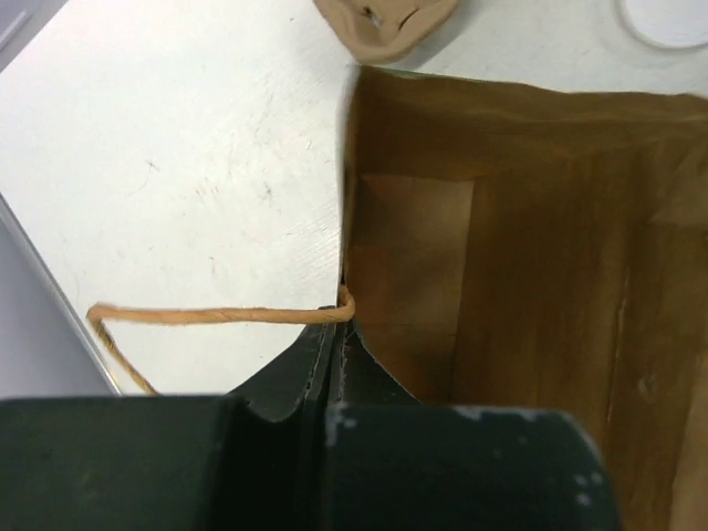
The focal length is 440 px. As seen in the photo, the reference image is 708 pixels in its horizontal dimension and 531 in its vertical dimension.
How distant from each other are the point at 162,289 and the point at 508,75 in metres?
0.401

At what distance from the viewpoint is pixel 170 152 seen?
44.4 centimetres

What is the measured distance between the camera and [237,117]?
0.421 meters

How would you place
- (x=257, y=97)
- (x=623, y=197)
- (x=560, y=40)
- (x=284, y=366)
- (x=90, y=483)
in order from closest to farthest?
(x=90, y=483)
(x=284, y=366)
(x=623, y=197)
(x=560, y=40)
(x=257, y=97)

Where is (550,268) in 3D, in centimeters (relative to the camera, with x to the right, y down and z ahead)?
(9.8, -0.1, 21.4)

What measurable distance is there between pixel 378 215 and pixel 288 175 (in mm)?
120

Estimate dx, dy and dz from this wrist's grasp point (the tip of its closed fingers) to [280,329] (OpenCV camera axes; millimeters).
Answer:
(-68, 43, 296)

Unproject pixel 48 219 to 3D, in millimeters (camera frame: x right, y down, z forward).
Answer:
(-350, -59, 496)

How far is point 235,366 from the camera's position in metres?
0.467

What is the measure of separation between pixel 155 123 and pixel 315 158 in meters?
0.177

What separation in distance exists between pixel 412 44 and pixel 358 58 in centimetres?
4.1

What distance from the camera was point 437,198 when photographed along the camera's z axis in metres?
0.338

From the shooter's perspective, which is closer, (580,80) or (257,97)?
(580,80)

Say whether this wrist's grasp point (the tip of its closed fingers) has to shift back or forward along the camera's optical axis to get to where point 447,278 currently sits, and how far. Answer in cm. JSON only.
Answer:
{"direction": "forward", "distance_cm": 19.8}

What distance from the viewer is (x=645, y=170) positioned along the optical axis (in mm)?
154

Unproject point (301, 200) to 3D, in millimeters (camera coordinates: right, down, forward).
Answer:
(-48, -67, 419)

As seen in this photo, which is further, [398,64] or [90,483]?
[398,64]

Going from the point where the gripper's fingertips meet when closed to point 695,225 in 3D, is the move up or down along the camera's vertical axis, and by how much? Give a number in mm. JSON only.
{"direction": "up", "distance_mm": 32}

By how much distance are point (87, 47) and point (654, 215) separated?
0.528 metres

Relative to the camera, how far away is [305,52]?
0.394 meters

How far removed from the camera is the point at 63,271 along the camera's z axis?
1.652ft

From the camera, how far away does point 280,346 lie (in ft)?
1.474

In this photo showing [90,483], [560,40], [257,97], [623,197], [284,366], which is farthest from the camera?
[257,97]

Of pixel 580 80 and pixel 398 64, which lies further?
pixel 398 64

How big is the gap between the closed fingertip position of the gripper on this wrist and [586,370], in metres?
0.114

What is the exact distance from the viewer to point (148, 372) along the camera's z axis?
0.498 m

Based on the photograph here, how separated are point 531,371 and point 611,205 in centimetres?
9.8
